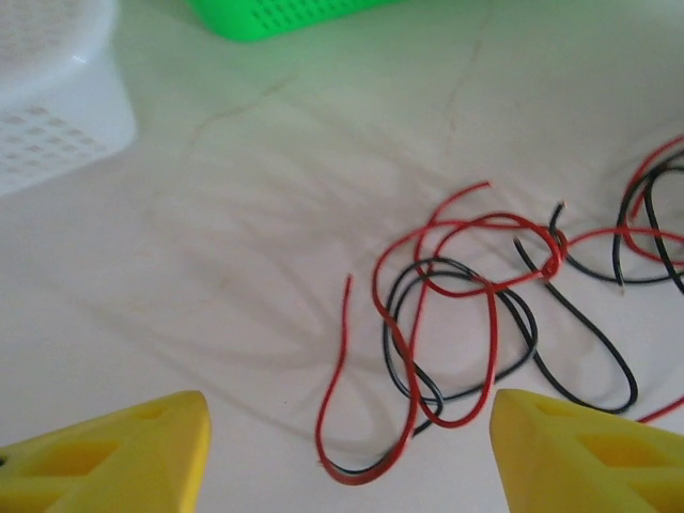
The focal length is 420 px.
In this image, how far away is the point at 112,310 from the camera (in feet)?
0.765

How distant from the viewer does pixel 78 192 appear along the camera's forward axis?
25.3cm

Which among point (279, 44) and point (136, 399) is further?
point (279, 44)

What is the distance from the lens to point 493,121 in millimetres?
258

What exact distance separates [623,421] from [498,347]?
0.500 feet

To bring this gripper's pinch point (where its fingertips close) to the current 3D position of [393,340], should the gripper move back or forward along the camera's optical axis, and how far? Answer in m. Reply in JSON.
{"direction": "forward", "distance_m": 0.128}

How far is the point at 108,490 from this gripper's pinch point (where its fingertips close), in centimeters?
4.9

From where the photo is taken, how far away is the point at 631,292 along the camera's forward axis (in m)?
0.227

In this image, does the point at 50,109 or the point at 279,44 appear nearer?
the point at 50,109

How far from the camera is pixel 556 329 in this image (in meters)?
0.222

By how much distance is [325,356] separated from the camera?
0.731 feet

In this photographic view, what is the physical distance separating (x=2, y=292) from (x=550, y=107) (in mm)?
344

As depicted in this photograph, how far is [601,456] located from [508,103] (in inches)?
9.36

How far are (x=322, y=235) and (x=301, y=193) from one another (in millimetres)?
29

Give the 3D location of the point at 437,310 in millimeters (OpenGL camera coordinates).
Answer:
(51, -29, -227)

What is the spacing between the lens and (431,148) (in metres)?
0.254

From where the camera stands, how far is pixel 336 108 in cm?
26.4

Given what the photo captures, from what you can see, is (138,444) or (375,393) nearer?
(138,444)

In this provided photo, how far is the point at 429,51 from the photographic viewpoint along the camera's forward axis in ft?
0.896

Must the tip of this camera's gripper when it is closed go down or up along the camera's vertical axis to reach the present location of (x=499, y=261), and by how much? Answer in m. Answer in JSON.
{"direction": "up", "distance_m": 0.032}

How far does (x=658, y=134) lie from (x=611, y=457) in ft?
0.839

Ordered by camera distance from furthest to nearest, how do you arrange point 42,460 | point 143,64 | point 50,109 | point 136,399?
point 143,64, point 136,399, point 50,109, point 42,460

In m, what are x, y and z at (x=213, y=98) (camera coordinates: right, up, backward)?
(-0.083, 0.101, -0.268)

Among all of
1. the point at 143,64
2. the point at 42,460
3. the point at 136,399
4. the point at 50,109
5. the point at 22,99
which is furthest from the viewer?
the point at 143,64

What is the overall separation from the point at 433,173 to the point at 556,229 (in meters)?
0.076

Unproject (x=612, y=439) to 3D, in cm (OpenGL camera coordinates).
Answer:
(4.6, -3.1, -7.1)

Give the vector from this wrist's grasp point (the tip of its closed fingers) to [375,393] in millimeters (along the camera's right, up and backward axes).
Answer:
(15, -36, -123)
